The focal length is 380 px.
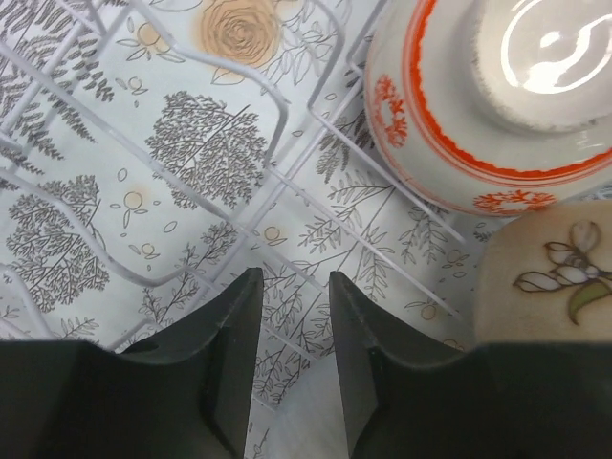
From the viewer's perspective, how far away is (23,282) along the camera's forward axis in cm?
19.2

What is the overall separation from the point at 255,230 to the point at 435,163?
97 mm

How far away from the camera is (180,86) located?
0.184m

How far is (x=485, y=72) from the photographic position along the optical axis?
10.3cm

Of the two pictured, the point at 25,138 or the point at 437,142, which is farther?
the point at 25,138

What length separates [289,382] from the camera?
0.207 m

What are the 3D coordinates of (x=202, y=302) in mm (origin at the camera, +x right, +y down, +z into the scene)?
(-51, 37, 199)

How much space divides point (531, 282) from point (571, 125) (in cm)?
5.4

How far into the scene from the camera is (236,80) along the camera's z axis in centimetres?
18.5

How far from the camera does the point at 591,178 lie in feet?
0.399

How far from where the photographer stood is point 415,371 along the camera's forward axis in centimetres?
4.3

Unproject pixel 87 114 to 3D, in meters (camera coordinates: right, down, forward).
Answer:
(-0.104, -0.058, 0.183)

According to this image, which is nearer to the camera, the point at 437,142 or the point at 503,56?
the point at 503,56

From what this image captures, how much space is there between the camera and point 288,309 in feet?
0.664

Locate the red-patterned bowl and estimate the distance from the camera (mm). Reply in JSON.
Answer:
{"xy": [497, 115], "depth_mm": 107}

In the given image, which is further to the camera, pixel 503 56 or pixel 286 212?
pixel 286 212

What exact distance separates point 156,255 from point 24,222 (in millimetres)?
68

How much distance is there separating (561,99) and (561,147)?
0.017 meters
